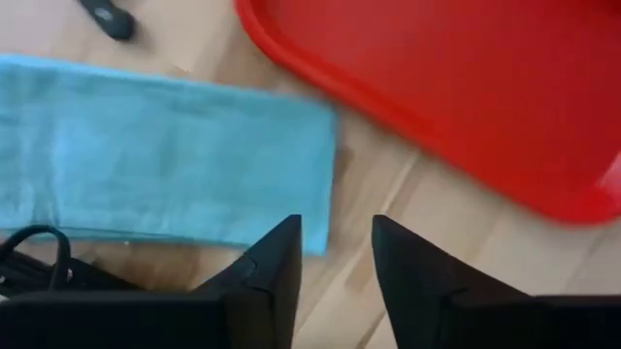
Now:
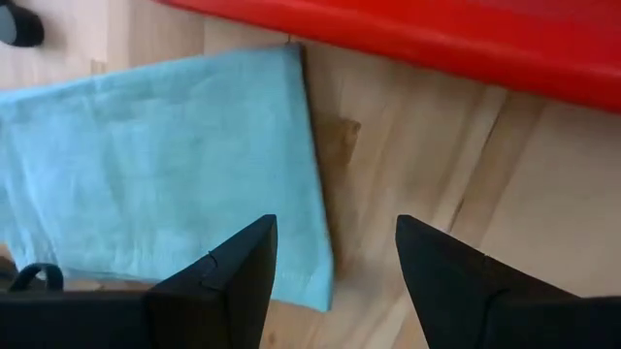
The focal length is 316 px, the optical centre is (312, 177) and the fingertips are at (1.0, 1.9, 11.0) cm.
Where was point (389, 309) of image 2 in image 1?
[348, 260]
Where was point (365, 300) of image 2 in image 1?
[336, 254]
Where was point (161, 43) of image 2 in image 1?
[244, 76]
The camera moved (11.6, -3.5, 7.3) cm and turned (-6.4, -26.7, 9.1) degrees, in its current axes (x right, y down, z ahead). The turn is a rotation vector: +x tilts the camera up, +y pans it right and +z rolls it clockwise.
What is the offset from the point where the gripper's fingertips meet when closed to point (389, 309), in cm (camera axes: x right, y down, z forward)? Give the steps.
Match in image 1: (348, 260)
Lens distortion: small
Without the rotation = (348, 260) rotated by (6.4, 26.7, -9.1) degrees = (528, 214)
Parallax in x = 528 - 389 = 139 px
Pixels from centre = 528 - 312 = 216 px
Depth = (focal length * move right - pixels from centre * move ahead) / parallax = (316 * 11.6 - 216 * 7.3) / 139 = (3665.6 - 1576.8) / 139 = 2088.8 / 139 = 15.0 cm
Right of the camera = (x - centre x) * depth / focal length = (389 - 312) * 15.0 / 316 = 3.7 cm
Down from the camera = (y - centre y) * depth / focal length = (309 - 177) * 15.0 / 316 = 6.3 cm
Offset = (right, down, depth) - fingertips = (3.7, 6.3, 15.0) - (1.0, 1.9, 11.0) = (2.7, 4.4, 4.0) cm
Is that point where the fingertips would close? no
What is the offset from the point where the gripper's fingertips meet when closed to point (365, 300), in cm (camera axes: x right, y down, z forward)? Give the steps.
Match in image 1: (336, 254)
Lens distortion: small
Without the rotation = (336, 254) rotated by (6.4, 26.7, -9.1) degrees = (511, 208)
Parallax in x = 511 - 365 = 146 px
Pixels from centre = 511 - 312 = 199 px
Depth = (focal length * move right - pixels from centre * move ahead) / parallax = (316 * 11.6 - 199 * 7.3) / 146 = (3665.6 - 1452.7) / 146 = 2212.9 / 146 = 15.2 cm
Right of the camera = (x - centre x) * depth / focal length = (365 - 312) * 15.2 / 316 = 2.5 cm
Down from the camera = (y - centre y) * depth / focal length = (300 - 177) * 15.2 / 316 = 5.9 cm
Offset = (right, down, depth) - fingertips = (2.5, 5.9, 15.2) - (1.0, 1.9, 11.0) = (1.5, 4.0, 4.2) cm
Is that point where the fingertips would close? no
